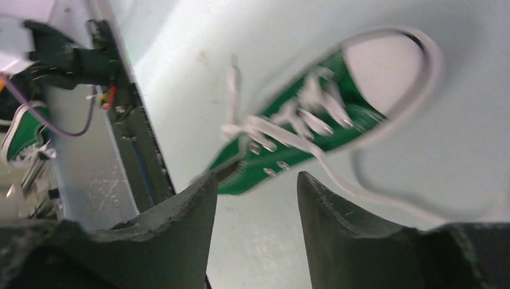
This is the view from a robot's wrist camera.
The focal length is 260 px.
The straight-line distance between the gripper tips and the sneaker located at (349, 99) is 11.3 centimetres.
